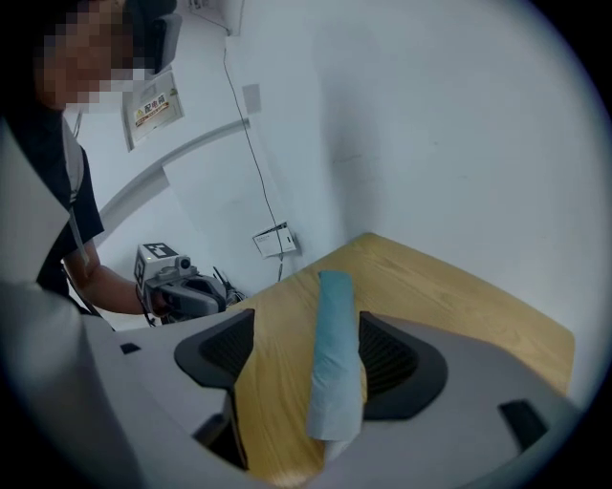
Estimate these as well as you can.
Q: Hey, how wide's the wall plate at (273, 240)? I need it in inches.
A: 11.0 inches
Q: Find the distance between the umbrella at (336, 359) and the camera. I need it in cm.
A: 14.6 centimetres
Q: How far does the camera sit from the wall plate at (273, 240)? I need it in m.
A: 1.082 metres
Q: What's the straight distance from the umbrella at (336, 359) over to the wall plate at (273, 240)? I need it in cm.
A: 99.0 centimetres
